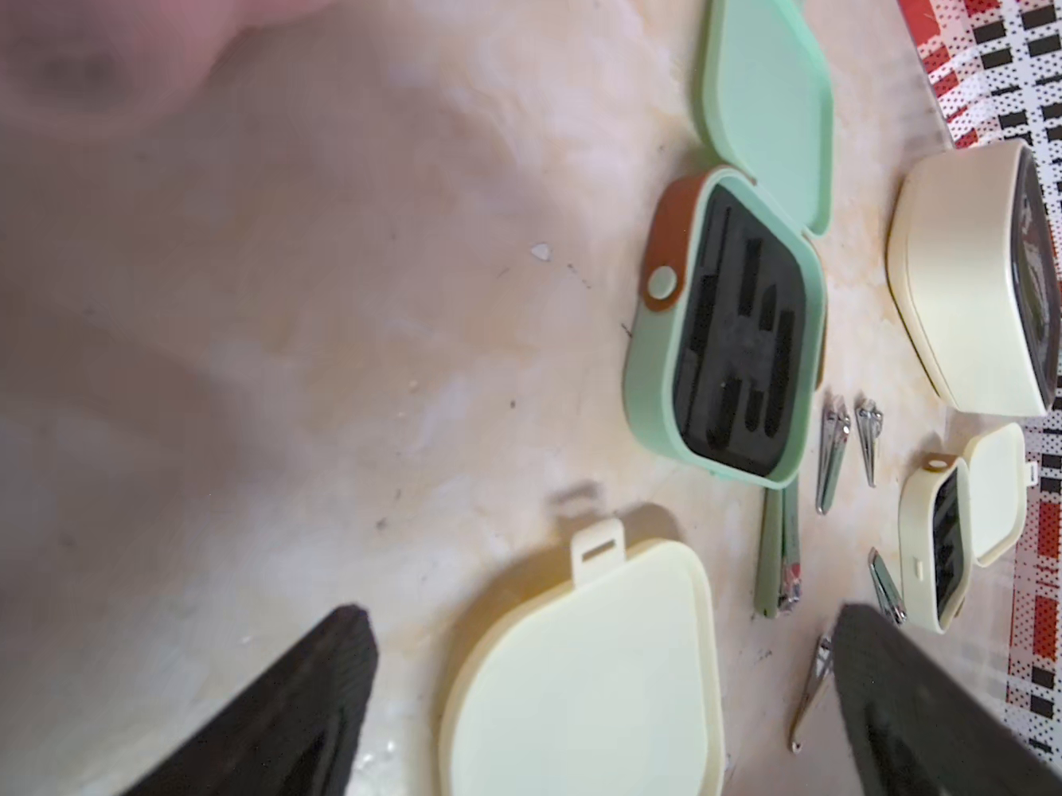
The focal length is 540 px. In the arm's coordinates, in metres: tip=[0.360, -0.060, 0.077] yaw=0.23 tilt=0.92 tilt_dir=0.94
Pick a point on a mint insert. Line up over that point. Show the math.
Mint insert: pixel (737, 328)
Going straight down, the gripper lands at: (426, 550)
Offset right in the image ≈ 0.128 m
Offset up in the image ≈ 0.061 m
Image right, in the arm's axes = (cos(yaw), sin(yaw)) = (cos(0.23), sin(0.23)) = (0.974, 0.228)
Image up, in the arm's axes = (-sin(yaw), cos(yaw)) = (-0.228, 0.974)
Move = offset right * image right + offset up * image up = 0.128 * (0.974, 0.228) + 0.061 * (-0.228, 0.974) = (0.111, 0.089) m
New position = tip + move = (0.360, -0.060) + (0.111, 0.089) = (0.471, 0.029) m
Length of the move = sqrt(0.111^2 + 0.089^2) = 0.142 m
Lined up before moving (within 0.02 m)? 0.142 >= 0.02, so no
